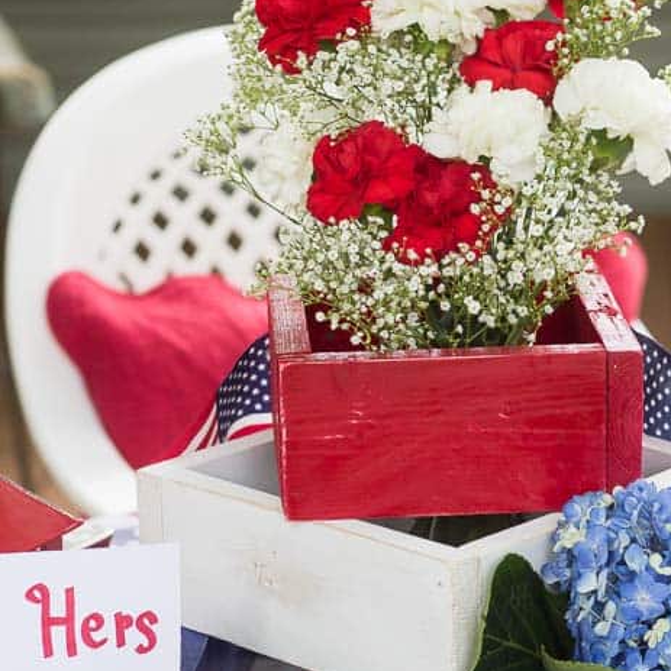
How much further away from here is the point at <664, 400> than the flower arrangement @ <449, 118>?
1.2 feet.

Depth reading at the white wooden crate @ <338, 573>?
5.0 feet.

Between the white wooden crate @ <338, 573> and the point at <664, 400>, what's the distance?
1.3 feet.

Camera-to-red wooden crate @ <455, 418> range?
4.9 feet.

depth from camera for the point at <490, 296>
4.9 feet.

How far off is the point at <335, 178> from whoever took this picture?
4.8 feet.

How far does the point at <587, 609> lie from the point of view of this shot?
4.8 feet.

